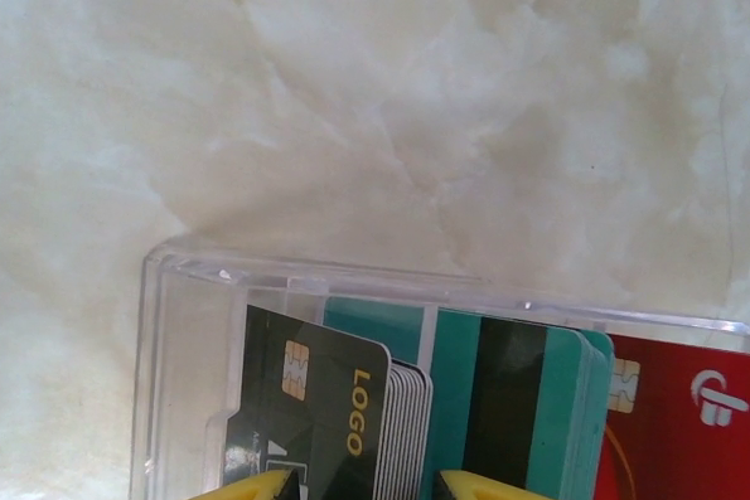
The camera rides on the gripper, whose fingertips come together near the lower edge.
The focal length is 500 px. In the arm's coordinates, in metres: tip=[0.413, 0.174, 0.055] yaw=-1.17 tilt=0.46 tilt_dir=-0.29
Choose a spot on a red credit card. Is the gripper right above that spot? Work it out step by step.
Red credit card: at (705, 471)
Where the gripper would land: (367, 494)
Gap right in the image ≈ 0.062 m
Gap up in the image ≈ 0.003 m
Image right, in the arm's axes = (cos(yaw), sin(yaw)) = (cos(-1.17), sin(-1.17)) = (0.390, -0.921)
Image up, in the arm's axes = (-sin(yaw), cos(yaw)) = (0.921, 0.390)
Move = gap right × image right + gap up × image up = 0.062 × (0.390, -0.921) + 0.003 × (0.921, 0.390) = (0.027, -0.056) m
Target = tip + move = (0.413, 0.174) + (0.027, -0.056) = (0.440, 0.118) m
Length of the move = √(0.027² + (-0.056)²) = 0.062 m
Lined up (within 0.02 m)? 0.062 ≥ 0.02, so no
